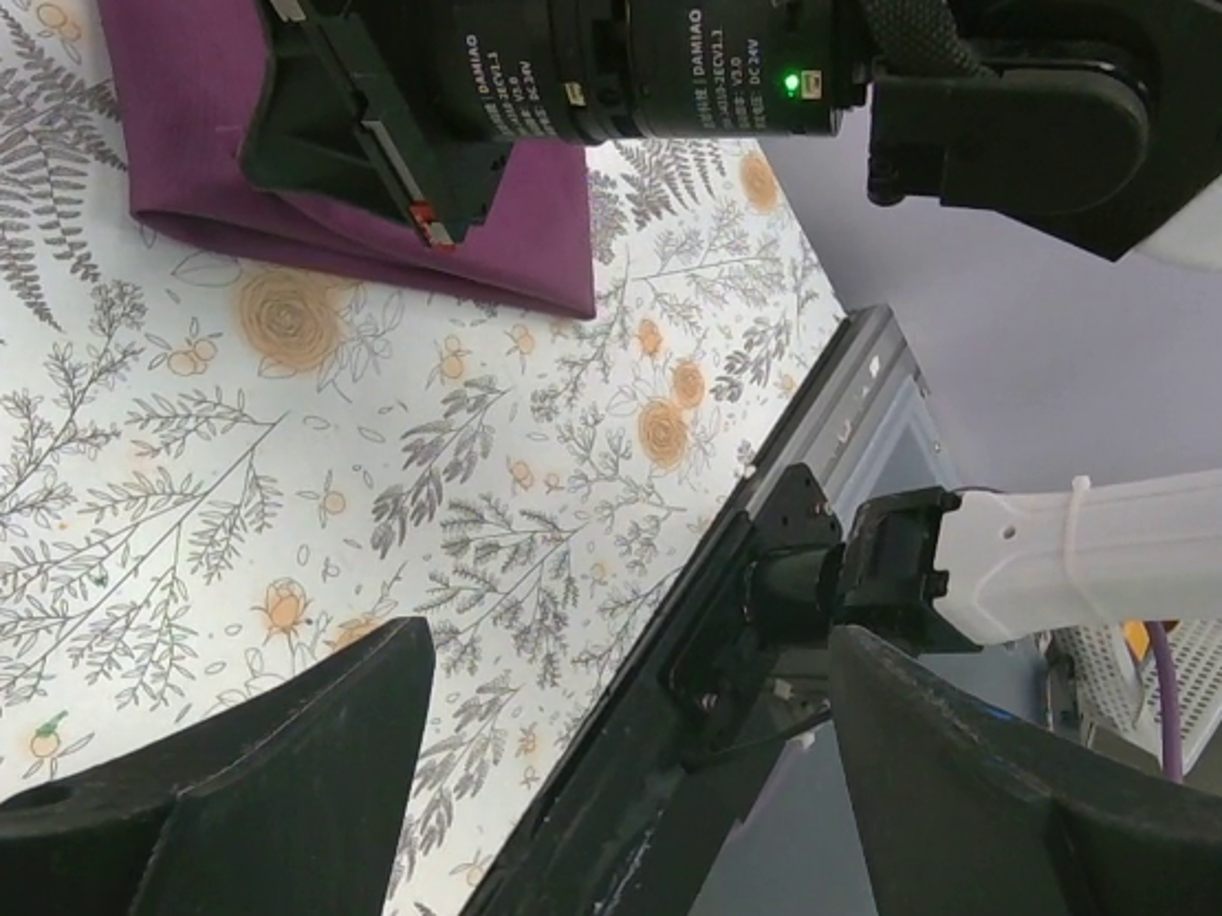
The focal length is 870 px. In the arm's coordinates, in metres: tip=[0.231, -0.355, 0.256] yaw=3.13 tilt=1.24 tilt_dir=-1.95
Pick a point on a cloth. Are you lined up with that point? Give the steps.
Cloth: at (190, 56)
Spot straight below the gripper: (171, 674)
Offset right in the picture: about -0.023 m, after correcting for the viewing angle (in raw pixels, the point is right of the landing spot)
Offset up in the picture: about 0.234 m
Picture right, in the arm's axes = (cos(yaw), sin(yaw)) = (cos(3.13), sin(3.13)) = (-1.000, 0.012)
Picture up, in the arm's axes = (-sin(yaw), cos(yaw)) = (-0.012, -1.000)
Move = offset right * picture right + offset up * picture up = -0.023 * (-1.000, 0.012) + 0.234 * (-0.012, -1.000) = (0.020, -0.234) m
Target = tip + move = (0.231, -0.355) + (0.020, -0.234) = (0.251, -0.589) m
Distance to move = sqrt(0.020^2 + (-0.234)^2) = 0.235 m
Lined up (within 0.02 m)? 0.235 >= 0.02, so no
